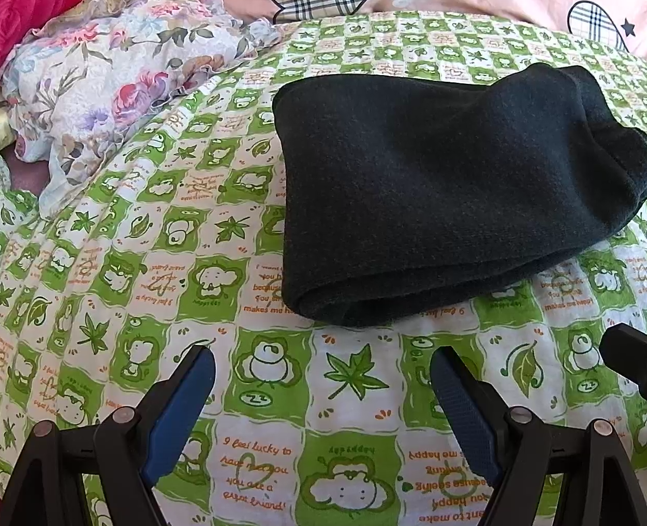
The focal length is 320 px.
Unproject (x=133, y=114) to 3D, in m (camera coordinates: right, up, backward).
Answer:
(-0.240, 0.188, -0.317)

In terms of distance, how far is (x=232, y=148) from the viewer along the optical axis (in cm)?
27.3

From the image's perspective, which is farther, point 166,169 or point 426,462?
point 166,169

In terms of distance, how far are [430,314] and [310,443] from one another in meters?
0.082

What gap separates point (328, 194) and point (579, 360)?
0.149m

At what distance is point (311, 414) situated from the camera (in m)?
0.125

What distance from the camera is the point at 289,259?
13.1 cm

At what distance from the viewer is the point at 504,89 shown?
140 millimetres

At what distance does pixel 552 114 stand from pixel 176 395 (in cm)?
22.5

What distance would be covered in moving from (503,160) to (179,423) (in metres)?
0.168

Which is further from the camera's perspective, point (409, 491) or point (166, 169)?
point (166, 169)

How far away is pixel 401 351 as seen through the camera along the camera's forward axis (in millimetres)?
139

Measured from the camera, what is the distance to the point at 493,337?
0.134m

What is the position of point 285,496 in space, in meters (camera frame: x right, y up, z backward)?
(-0.015, -0.093, -0.101)

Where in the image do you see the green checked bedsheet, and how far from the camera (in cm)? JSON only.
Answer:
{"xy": [266, 381], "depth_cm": 13.8}

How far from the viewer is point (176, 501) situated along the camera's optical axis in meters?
0.104

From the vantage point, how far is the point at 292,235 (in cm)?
13.5

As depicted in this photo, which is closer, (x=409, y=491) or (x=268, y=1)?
(x=409, y=491)
